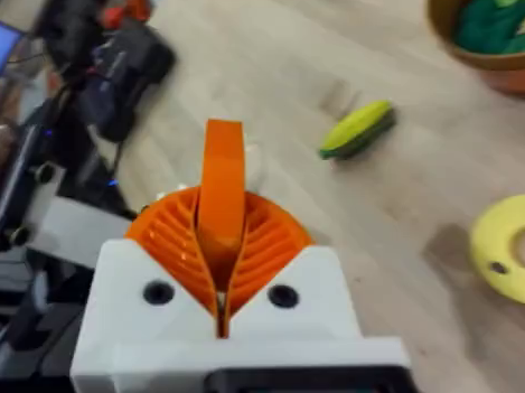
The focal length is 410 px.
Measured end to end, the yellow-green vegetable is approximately 9.6 centimetres.
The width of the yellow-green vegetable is 4.1 centimetres.
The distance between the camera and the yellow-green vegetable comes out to 45.9 centimetres.
